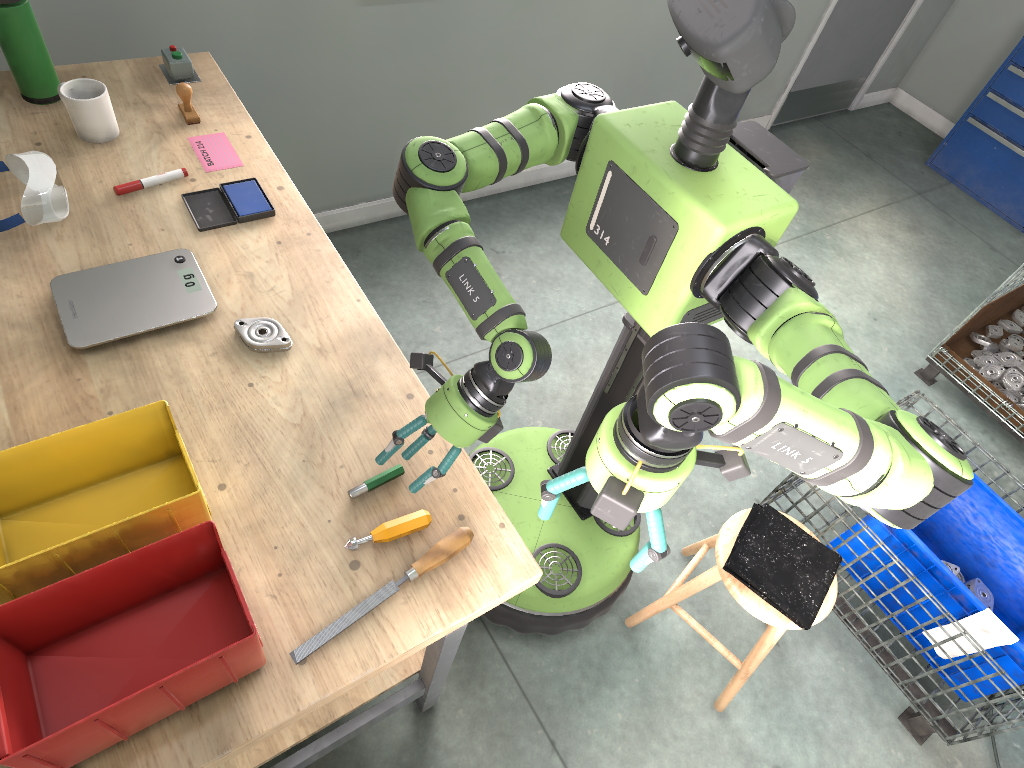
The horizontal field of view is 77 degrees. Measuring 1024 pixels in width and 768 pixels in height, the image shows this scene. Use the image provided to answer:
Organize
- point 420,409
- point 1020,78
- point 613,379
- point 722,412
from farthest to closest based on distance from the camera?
point 1020,78
point 613,379
point 420,409
point 722,412

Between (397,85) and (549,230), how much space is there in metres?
0.889

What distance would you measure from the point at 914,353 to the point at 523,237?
1.758m

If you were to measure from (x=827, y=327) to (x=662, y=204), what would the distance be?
0.876ft

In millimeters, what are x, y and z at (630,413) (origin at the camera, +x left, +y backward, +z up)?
(-96, -519, -24)

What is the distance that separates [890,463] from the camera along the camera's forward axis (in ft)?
1.669

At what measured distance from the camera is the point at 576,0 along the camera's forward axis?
7.913 feet

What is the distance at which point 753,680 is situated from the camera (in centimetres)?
178.2

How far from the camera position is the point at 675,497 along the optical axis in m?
2.104

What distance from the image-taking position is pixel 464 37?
2274 millimetres

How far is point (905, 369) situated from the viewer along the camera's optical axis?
2.697 m

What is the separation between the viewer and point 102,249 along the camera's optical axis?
1130mm

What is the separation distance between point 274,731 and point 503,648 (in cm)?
103.6

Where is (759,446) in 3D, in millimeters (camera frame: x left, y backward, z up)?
(-188, -488, -47)

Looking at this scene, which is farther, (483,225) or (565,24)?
(483,225)

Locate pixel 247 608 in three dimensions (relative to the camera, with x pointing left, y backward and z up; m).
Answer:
(0.309, -0.751, -0.262)

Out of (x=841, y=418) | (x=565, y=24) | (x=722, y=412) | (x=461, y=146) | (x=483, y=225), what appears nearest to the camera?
(x=722, y=412)

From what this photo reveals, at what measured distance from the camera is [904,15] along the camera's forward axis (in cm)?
369.4

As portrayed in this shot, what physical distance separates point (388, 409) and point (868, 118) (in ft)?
14.239

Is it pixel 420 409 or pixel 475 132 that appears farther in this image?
pixel 420 409

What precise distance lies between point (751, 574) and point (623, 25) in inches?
87.72

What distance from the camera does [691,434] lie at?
0.478m
